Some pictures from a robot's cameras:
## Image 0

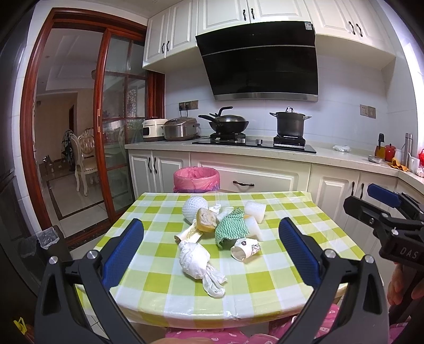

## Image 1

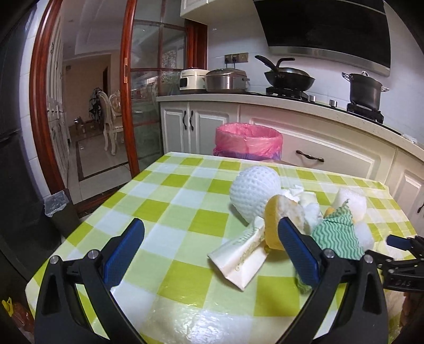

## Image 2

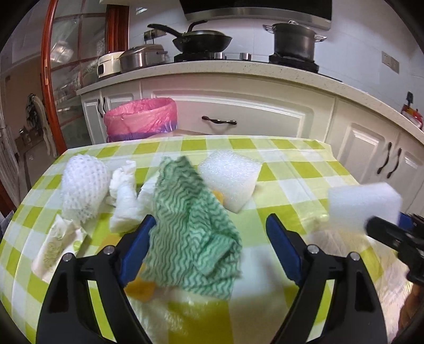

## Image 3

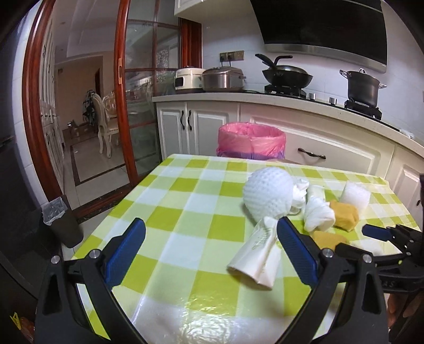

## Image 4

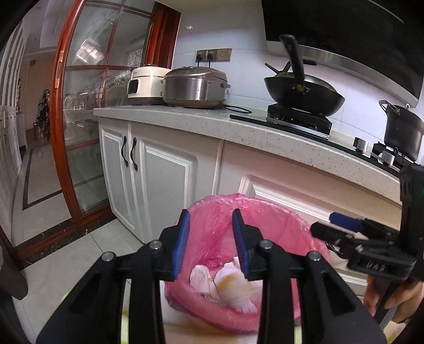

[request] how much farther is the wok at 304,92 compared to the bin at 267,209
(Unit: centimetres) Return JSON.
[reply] {"estimate_cm": 6.4}
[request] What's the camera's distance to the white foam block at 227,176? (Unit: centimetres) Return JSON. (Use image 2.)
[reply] {"estimate_cm": 19.3}
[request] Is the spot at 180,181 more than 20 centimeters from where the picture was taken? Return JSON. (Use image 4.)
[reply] {"estimate": true}
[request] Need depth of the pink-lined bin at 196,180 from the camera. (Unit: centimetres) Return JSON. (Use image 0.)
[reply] {"estimate_cm": 77.3}
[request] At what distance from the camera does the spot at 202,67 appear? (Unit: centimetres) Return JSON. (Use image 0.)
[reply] {"estimate_cm": 143.0}
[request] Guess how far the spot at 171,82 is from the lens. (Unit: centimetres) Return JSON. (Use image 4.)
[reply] {"estimate_cm": 61.7}
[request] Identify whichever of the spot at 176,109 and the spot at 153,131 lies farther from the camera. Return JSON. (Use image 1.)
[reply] {"estimate": "spot at 153,131"}
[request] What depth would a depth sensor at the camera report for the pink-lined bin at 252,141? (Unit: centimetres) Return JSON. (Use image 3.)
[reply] {"estimate_cm": 47.4}
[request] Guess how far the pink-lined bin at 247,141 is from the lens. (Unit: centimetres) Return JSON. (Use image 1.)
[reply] {"estimate_cm": 47.9}
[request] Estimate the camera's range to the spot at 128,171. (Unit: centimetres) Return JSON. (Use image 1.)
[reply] {"estimate_cm": 175.6}
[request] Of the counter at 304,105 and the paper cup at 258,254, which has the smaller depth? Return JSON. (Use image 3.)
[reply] {"estimate": "paper cup"}
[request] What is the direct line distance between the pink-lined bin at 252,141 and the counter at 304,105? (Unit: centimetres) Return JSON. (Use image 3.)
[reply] {"estimate_cm": 28.0}
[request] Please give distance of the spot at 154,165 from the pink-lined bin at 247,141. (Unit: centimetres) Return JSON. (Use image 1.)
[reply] {"estimate_cm": 28.6}
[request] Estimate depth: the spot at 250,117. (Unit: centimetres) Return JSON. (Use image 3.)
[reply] {"estimate_cm": 71.0}
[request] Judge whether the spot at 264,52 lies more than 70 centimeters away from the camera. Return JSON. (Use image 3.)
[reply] {"estimate": true}
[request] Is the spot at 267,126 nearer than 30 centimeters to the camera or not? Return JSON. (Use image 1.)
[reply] {"estimate": false}
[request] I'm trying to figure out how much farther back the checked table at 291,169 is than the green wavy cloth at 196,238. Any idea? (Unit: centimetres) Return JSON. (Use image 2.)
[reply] {"estimate_cm": 17.1}
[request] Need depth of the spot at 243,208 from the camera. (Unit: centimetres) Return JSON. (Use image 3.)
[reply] {"estimate_cm": 29.2}
